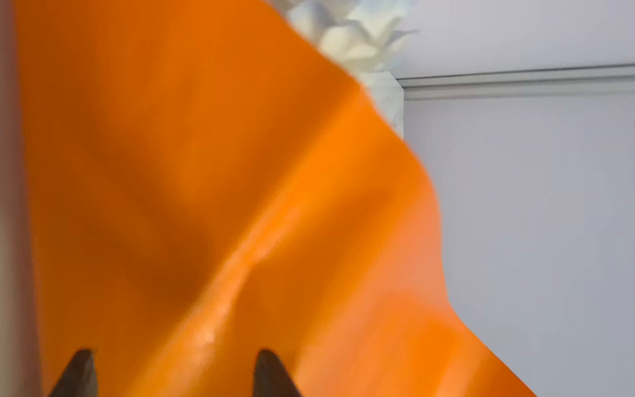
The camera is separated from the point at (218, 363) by 11.4 centimeters.
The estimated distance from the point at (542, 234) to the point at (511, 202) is 5.3 centimeters.
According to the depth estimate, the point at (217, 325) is 11.3 centimeters from the camera.
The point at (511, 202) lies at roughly 80.7 centimeters from the camera.
